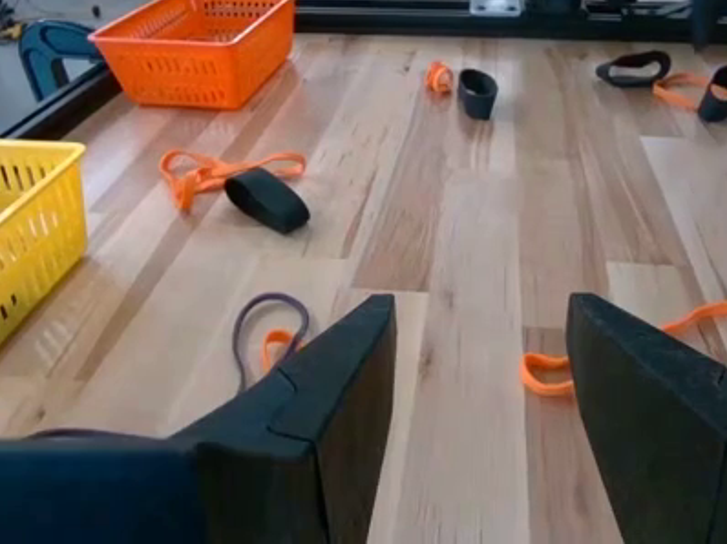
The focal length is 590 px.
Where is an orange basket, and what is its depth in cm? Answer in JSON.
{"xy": [194, 52], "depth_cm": 42.3}
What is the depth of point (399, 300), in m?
0.281
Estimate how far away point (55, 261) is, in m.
0.283
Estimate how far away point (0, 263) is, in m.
0.245
